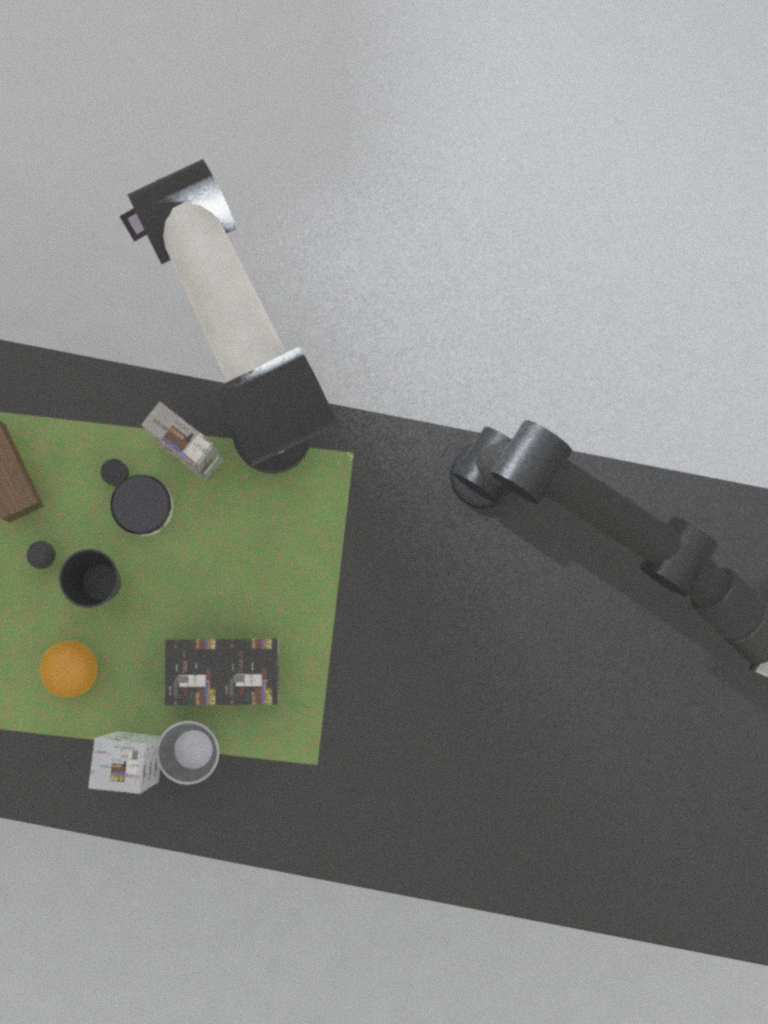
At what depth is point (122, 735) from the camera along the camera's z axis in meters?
2.081

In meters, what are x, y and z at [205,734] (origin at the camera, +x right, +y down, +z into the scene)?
(-0.249, 0.310, 2.159)

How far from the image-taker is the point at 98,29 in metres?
3.085

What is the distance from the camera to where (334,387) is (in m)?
3.025

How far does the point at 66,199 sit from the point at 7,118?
20.2 centimetres

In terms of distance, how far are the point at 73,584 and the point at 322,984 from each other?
115.7 centimetres

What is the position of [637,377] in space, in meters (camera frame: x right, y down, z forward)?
(0.498, -0.264, 3.041)

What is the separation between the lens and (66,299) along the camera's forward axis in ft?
9.942

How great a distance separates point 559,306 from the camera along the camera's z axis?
305.1 centimetres

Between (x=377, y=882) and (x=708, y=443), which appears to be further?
(x=708, y=443)

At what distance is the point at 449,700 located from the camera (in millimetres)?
2176

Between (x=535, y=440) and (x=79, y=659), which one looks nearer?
(x=535, y=440)

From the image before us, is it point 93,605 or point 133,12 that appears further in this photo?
point 133,12

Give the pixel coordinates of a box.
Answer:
(222, 672)

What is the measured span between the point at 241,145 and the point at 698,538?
4.955 ft

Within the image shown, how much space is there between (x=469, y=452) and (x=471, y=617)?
0.854 feet

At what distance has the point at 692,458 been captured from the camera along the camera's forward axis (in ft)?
9.932

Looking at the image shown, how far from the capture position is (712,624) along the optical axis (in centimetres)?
201.6
